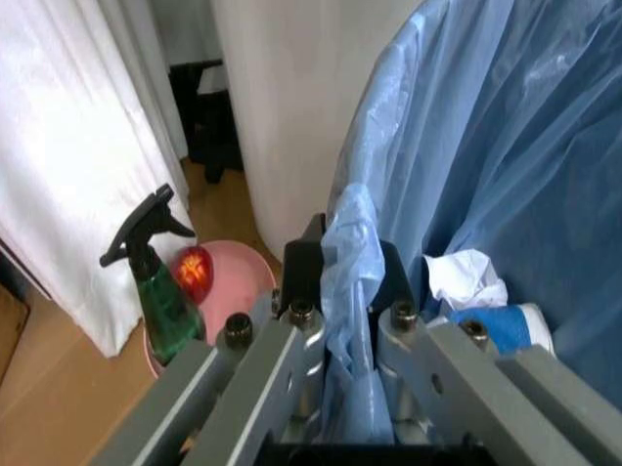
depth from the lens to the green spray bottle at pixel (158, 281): 38 cm
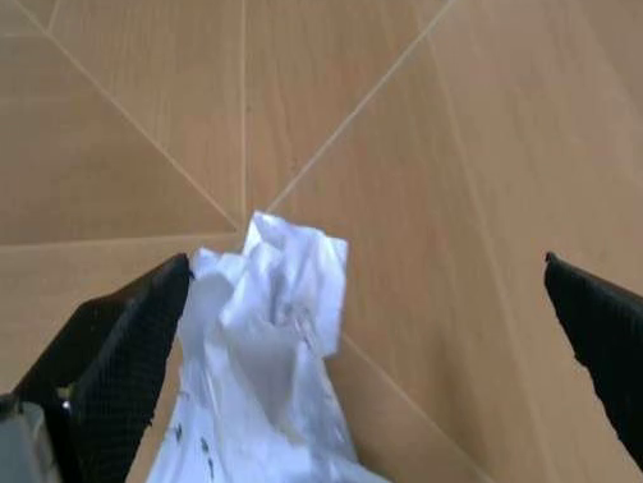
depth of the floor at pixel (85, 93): 28 cm
